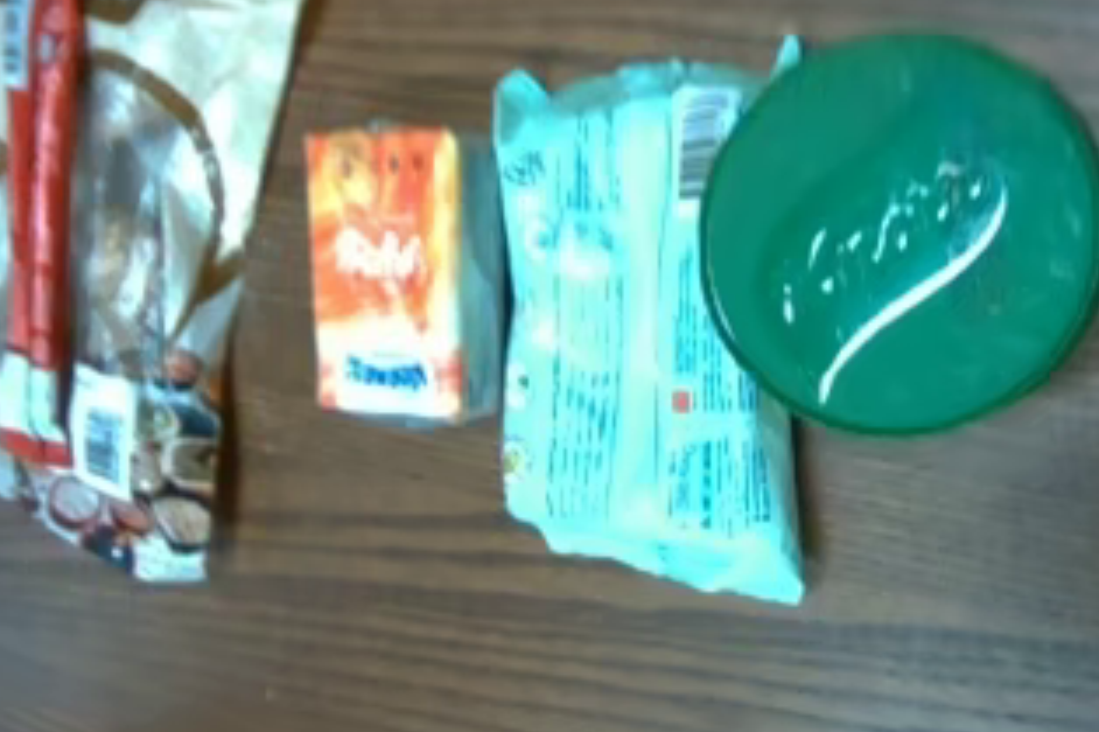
[request] I'd like the distance from the camera to the orange snack packet seen at (x=404, y=211). Give it in inches. Round it. Number only.
[reply] 12
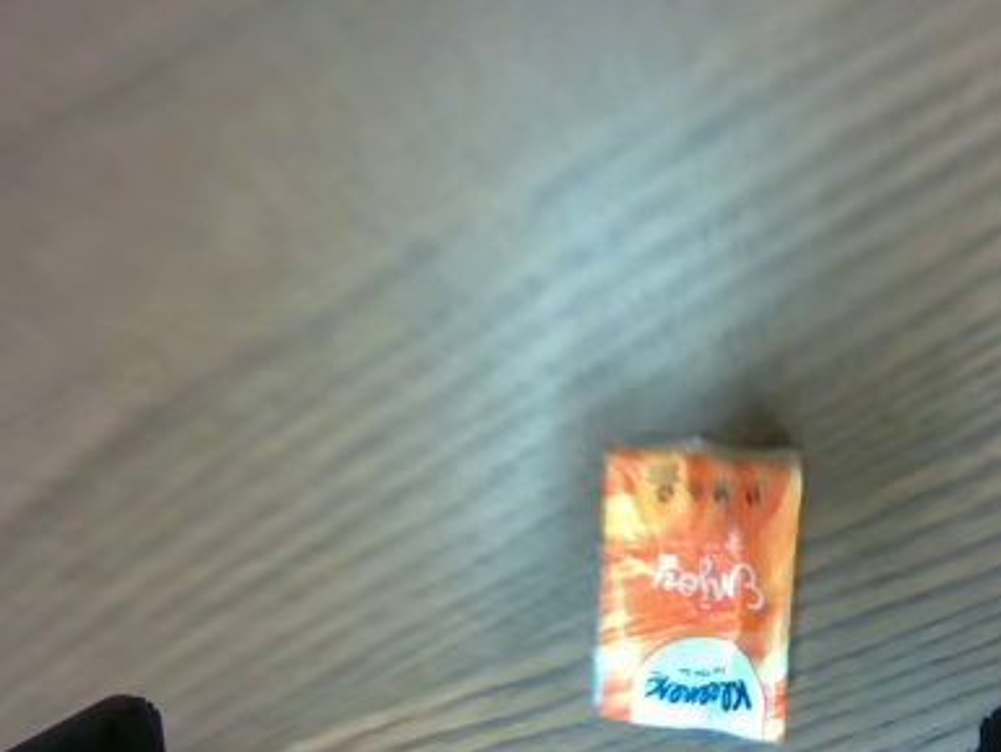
[request] I'd like the distance from the camera to the orange snack packet seen at (x=700, y=508). Give it in inches. Round it. Number only.
[reply] 8
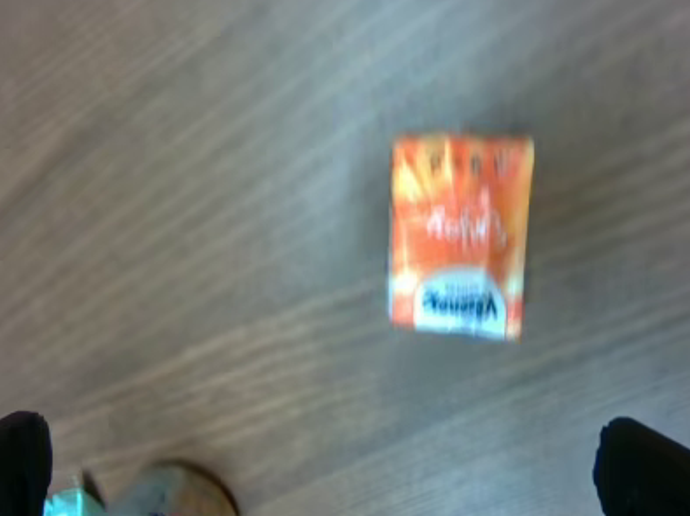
[request] I'd like the distance from the camera to the orange snack packet seen at (x=459, y=175). Give it in inches. Round it. Number only.
[reply] 8
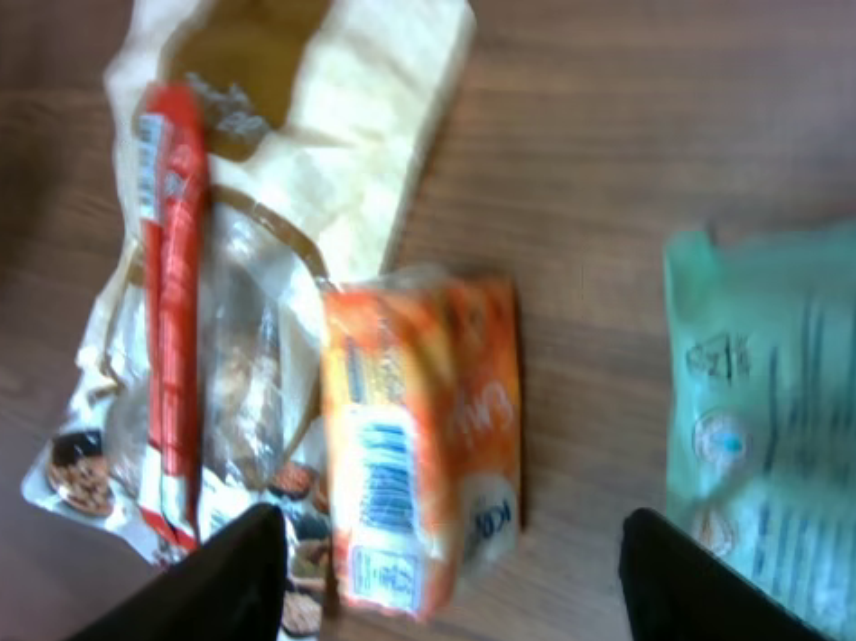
[request] I'd like the distance from the camera to the teal packet seen at (x=855, y=331). Give it in inches. Round it. Number only.
[reply] 4
